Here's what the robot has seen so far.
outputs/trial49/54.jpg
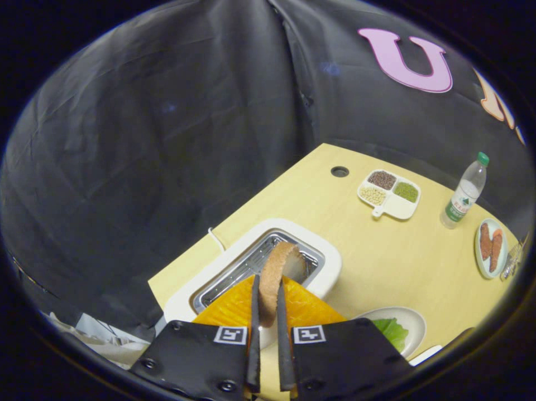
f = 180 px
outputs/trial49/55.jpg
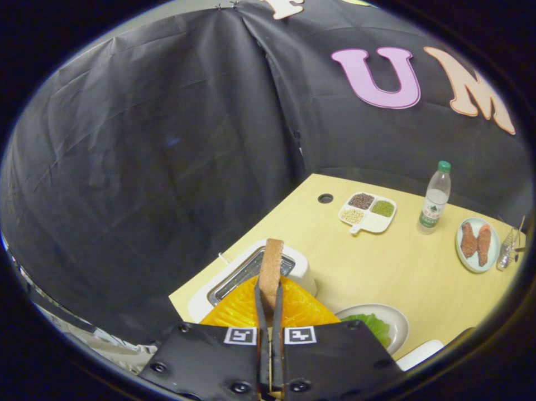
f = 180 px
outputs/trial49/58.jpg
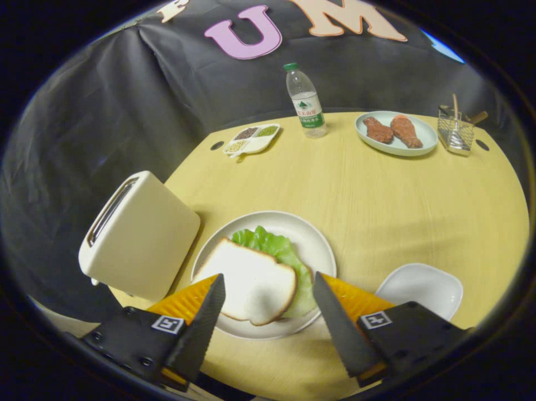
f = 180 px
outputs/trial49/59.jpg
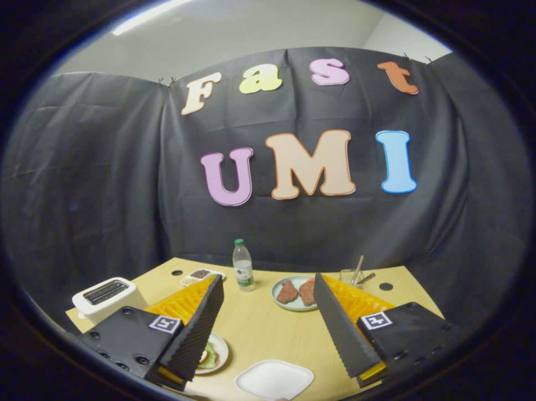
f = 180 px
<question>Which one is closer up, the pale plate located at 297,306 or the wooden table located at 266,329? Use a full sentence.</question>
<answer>Of the wooden table located at 266,329 and the pale plate located at 297,306, the one nearer the lens is the wooden table.</answer>
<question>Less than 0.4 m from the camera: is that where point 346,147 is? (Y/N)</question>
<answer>N.</answer>
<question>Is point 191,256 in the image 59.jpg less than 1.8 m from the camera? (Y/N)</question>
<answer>Y.</answer>
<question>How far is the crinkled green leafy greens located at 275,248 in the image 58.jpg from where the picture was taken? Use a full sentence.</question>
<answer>The crinkled green leafy greens located at 275,248 in the image 58.jpg has a depth from the camera of 0.239 m.</answer>
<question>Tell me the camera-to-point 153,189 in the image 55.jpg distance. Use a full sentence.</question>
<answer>Measured from the camera, point 153,189 in the image 55.jpg is 0.592 m away.</answer>
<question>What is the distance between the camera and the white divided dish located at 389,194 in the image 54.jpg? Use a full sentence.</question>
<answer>The depth of the white divided dish located at 389,194 in the image 54.jpg is 0.384 m.</answer>
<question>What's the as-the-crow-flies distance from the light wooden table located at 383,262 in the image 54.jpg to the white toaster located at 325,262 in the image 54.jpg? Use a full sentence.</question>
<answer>The light wooden table located at 383,262 in the image 54.jpg and the white toaster located at 325,262 in the image 54.jpg sit about 0.228 m from each other.</answer>
